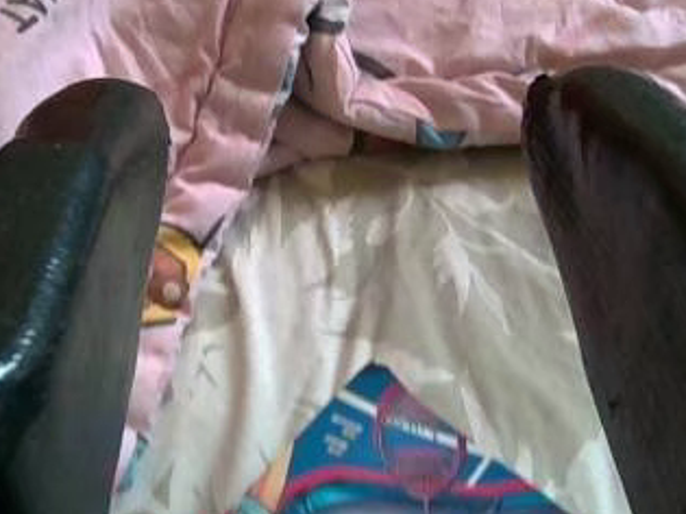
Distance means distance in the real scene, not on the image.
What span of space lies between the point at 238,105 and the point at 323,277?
4.61 inches

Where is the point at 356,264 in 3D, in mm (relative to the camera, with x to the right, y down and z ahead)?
(6, 4, 523)

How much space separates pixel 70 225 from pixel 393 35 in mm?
533

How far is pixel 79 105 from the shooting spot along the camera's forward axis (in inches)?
3.41

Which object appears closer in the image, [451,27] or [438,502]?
[438,502]

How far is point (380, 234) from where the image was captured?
1.758 ft

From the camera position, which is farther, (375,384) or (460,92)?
(460,92)

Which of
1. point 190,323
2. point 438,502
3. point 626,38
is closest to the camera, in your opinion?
point 438,502

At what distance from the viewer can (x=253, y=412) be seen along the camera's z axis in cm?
45.8

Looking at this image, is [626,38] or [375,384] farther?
[626,38]

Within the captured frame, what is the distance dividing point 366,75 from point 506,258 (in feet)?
0.48

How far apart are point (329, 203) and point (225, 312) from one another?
103 mm

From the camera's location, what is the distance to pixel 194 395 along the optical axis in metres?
0.46

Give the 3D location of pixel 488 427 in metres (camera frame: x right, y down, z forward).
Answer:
(0.073, 0.086, 0.458)

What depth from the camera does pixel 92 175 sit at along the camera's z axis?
0.235 feet

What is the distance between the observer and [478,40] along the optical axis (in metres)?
0.58

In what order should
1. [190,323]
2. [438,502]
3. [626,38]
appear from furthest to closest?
[626,38] → [190,323] → [438,502]

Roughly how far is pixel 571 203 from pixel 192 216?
0.43m

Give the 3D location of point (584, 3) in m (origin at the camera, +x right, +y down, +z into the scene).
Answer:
(0.171, -0.180, 0.605)

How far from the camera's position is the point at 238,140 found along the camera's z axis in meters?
0.52

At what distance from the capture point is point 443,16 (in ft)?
1.95

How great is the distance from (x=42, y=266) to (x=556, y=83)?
61mm

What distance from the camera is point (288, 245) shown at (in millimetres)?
529
